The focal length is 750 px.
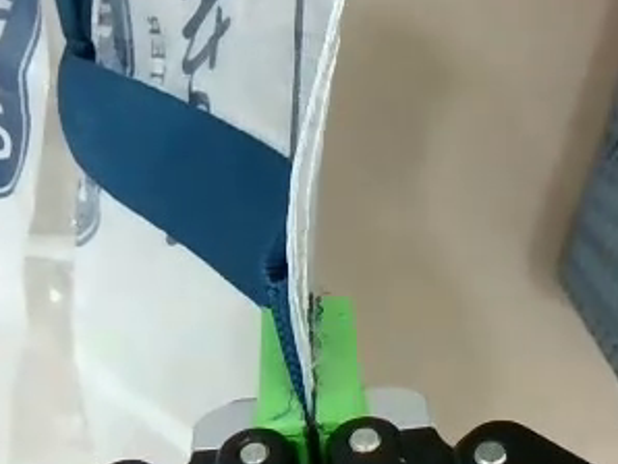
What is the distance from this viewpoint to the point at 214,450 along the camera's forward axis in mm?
110

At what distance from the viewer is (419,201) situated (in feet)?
1.200

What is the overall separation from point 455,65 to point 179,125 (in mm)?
210

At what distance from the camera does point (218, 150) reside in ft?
0.519

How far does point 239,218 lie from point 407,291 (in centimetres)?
23.8

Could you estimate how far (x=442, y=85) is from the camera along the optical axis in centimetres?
35.1

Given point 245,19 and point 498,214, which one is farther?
point 498,214

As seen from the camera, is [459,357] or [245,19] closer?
[245,19]

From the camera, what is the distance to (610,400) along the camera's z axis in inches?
15.50

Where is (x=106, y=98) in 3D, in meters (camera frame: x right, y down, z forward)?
(-0.058, -0.037, 0.206)

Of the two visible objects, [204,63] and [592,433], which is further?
[592,433]

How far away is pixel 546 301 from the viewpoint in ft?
1.240

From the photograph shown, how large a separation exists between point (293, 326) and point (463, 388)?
0.948 feet

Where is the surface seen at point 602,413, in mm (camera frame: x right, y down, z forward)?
(165, 106, 396)

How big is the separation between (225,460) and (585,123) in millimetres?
303

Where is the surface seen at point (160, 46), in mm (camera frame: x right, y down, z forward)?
(-37, -45, 179)

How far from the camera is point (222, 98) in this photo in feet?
0.516

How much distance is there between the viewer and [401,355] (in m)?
0.387

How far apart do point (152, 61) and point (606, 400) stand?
12.85 inches

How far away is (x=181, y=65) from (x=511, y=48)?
22.1 cm

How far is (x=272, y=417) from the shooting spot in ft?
0.387
